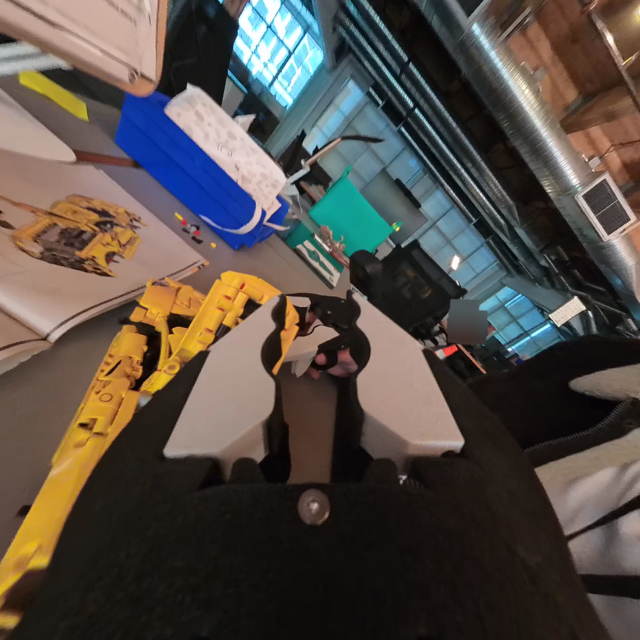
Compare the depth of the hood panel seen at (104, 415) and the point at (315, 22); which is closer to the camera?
Looking at the hood panel seen at (104, 415) and the point at (315, 22), what sits nearer the lens is the hood panel seen at (104, 415).
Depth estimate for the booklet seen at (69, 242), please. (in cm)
The distance from the camera to the booklet seen at (69, 242) is 26.1 cm.
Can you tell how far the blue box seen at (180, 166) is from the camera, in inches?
Along the camera's viewing axis, the blue box seen at (180, 166) is 18.2 in out.
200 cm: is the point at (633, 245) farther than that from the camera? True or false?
True.
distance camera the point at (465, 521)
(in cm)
The distance between the lens and the point at (465, 521) is 4.8 cm.
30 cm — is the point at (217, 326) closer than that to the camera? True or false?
True.
